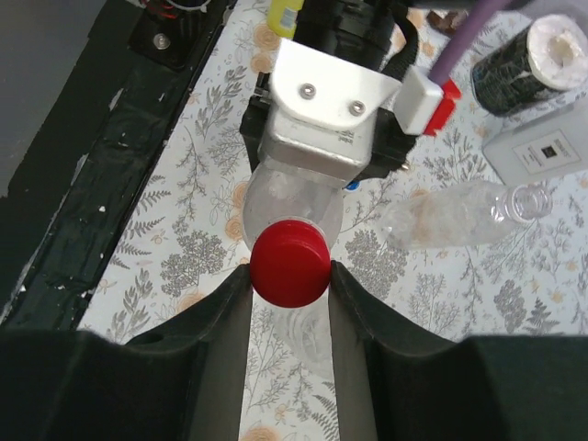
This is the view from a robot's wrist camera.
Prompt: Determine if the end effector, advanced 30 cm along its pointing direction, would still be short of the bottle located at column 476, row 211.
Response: No.

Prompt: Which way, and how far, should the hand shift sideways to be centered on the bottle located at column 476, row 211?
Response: Right by 16.5 cm.

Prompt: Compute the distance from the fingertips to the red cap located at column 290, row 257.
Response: About 1.5 cm.

